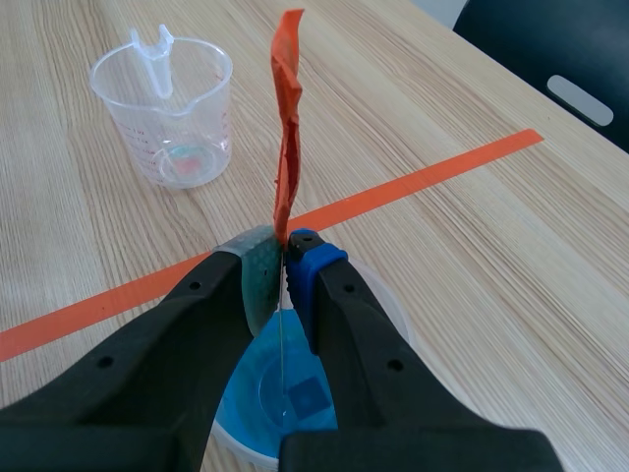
Looking through the camera, the point at (94, 220) is about 0.293 m away.
Of the point at (375, 309) and the blue solution located at (276, 388), the more remote from the camera is the blue solution located at (276, 388).
The distance between the lens and the ribbon located at (287, 147) is 0.110 m.
Seen from the camera, the point at (344, 206) lies at a depth of 0.316 m.
